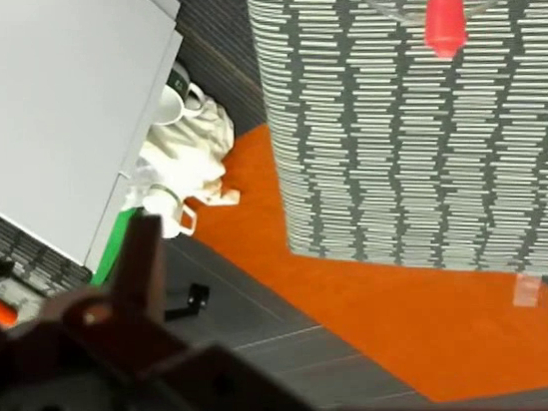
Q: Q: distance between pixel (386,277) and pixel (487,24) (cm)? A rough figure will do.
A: 129
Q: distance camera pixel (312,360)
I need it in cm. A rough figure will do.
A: 208
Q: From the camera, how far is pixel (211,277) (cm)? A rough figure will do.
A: 179
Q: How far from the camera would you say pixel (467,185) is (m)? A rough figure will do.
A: 0.57
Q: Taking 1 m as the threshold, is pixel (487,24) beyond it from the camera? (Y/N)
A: N
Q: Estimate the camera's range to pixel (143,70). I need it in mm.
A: 1027
